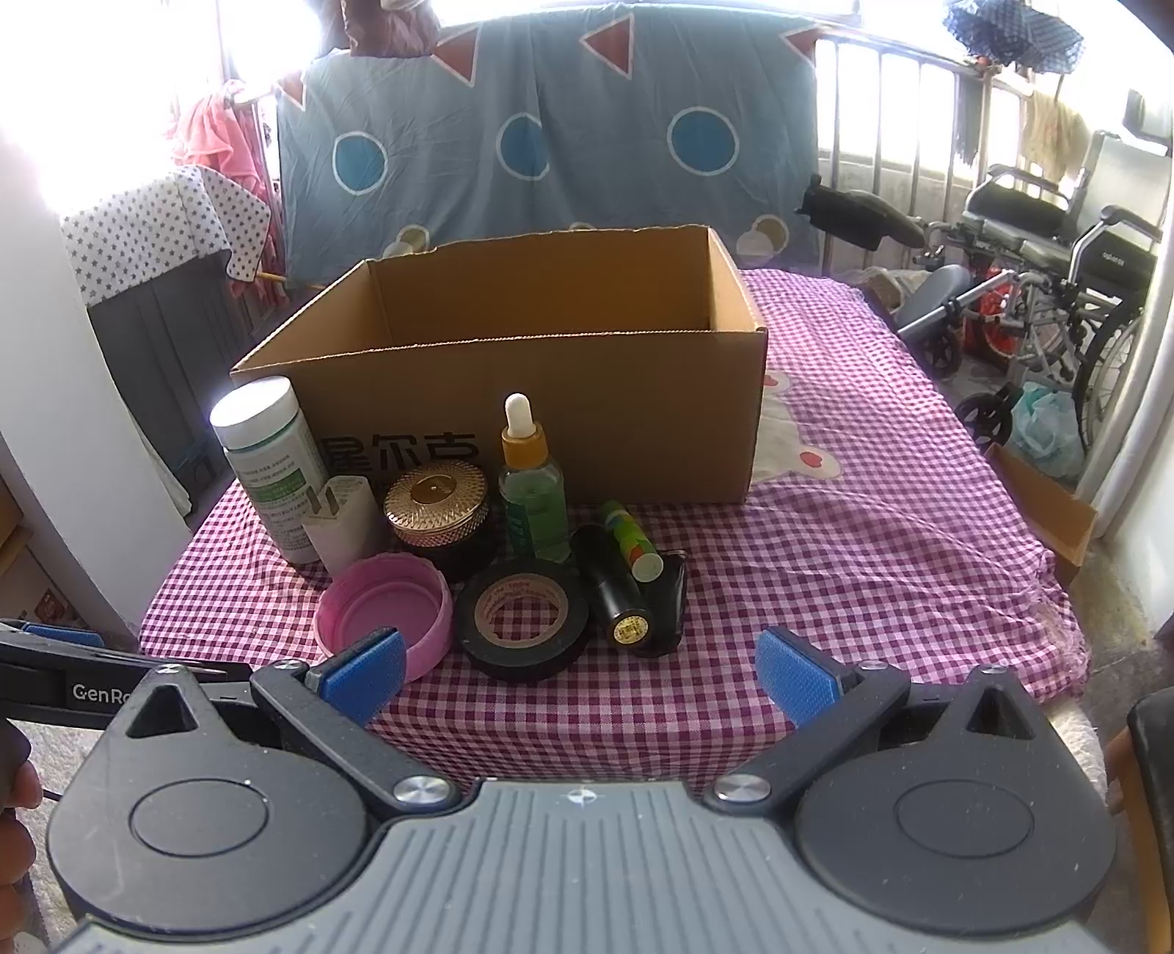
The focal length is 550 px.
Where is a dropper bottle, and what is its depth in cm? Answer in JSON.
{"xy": [532, 478], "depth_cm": 24.5}
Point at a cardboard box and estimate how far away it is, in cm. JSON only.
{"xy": [633, 339], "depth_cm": 23.9}
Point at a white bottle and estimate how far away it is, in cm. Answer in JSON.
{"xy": [258, 422], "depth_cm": 23.3}
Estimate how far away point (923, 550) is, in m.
0.254
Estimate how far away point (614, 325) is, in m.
0.438
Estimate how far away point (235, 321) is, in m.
1.109
